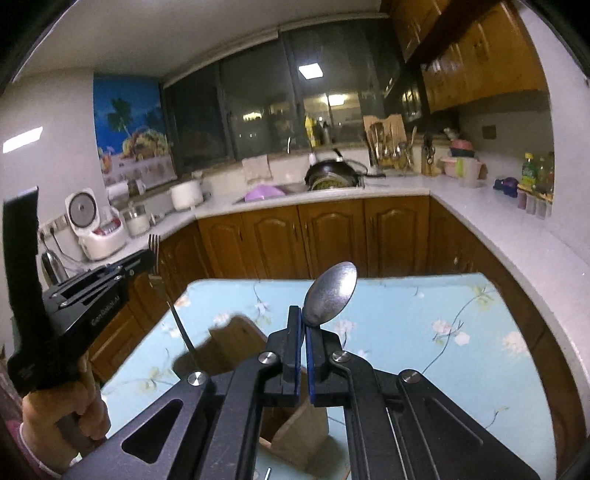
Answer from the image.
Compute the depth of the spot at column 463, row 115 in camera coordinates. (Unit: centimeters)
~116 cm

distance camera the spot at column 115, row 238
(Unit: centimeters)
~95 cm

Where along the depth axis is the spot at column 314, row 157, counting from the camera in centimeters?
~147 cm

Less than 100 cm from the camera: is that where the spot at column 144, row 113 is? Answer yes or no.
no

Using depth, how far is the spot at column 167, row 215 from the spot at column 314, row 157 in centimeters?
~123 cm

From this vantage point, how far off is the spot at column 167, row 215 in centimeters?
~160 cm

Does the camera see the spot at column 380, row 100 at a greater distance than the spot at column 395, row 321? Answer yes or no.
yes

